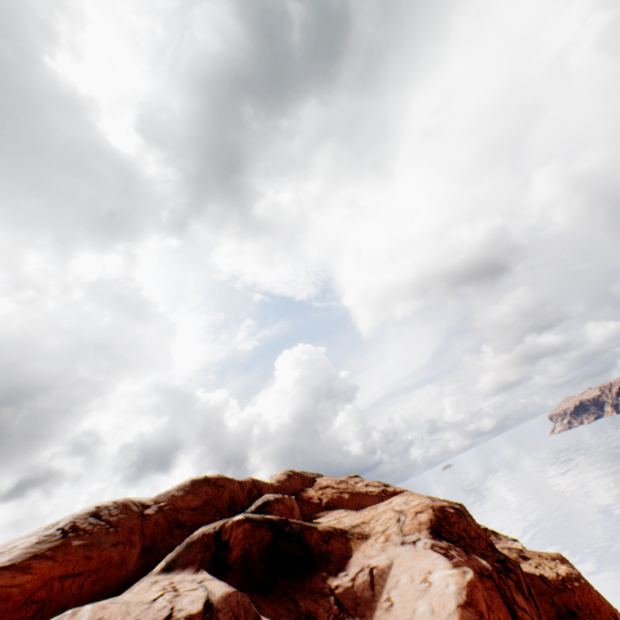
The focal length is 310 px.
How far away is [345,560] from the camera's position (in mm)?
18516

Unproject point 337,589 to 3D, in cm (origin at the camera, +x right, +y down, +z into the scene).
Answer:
(142, 1434, 1591)

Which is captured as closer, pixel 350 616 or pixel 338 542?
pixel 350 616

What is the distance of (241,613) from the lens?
42.7ft

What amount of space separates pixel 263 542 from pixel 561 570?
2259cm

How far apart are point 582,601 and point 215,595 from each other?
80.6ft

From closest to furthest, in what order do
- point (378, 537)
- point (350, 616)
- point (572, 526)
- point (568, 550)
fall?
point (350, 616), point (378, 537), point (568, 550), point (572, 526)

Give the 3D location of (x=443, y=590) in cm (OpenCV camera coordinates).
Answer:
(597, 1257, 1390)

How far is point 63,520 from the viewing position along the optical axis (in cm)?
1939

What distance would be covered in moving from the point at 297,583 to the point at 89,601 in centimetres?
1148

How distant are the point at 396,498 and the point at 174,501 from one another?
17.7 metres

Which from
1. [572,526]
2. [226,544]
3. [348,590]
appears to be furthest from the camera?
[572,526]

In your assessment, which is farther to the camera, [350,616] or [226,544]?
[226,544]

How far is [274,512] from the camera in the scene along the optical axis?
893 inches

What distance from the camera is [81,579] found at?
17.0 meters

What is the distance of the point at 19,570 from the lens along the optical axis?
51.2 ft

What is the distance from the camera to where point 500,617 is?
14297 mm

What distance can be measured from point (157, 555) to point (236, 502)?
6.37m

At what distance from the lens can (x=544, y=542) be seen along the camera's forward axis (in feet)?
229

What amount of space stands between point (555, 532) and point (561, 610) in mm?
73331

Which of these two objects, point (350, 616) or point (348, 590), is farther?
point (348, 590)

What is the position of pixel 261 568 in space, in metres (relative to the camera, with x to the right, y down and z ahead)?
(-2.75, 14.52, 17.44)

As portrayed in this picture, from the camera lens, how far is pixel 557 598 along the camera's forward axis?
2075 cm
